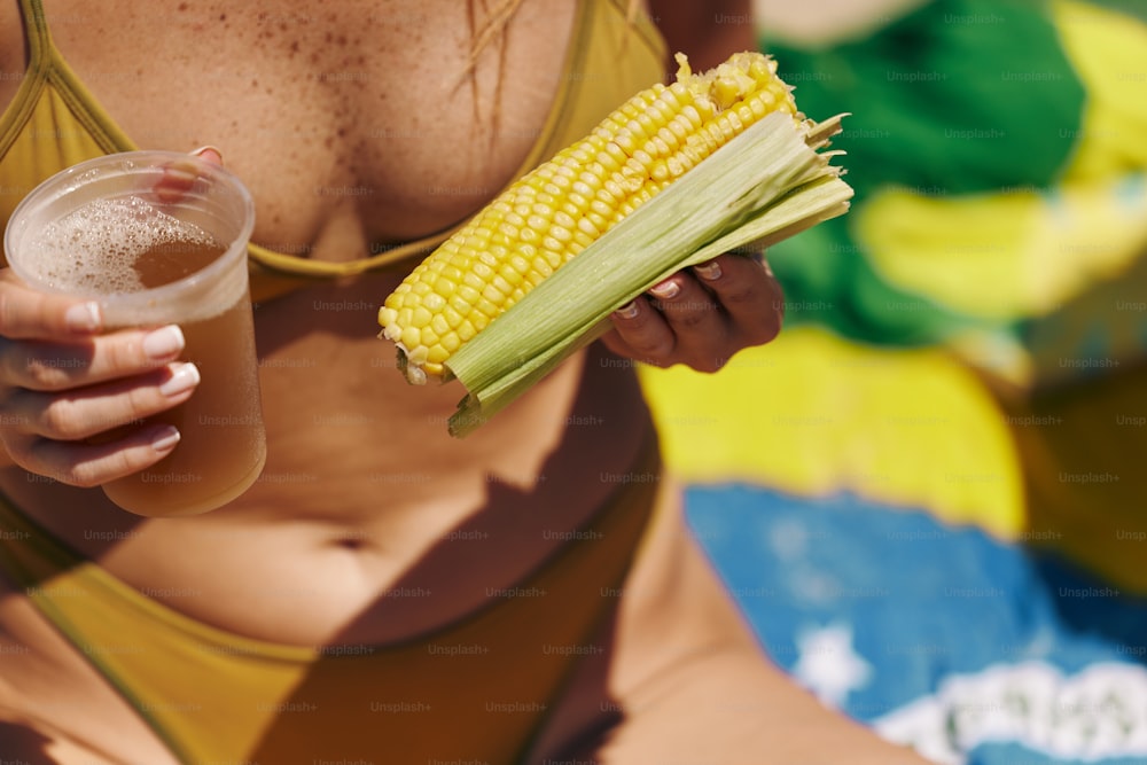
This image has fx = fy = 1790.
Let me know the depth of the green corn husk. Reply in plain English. The depth is 25.8 in.
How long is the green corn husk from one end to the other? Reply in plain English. Best guess, 7.2 in.
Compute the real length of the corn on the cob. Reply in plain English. I make the corn on the cob about 6.8 in.
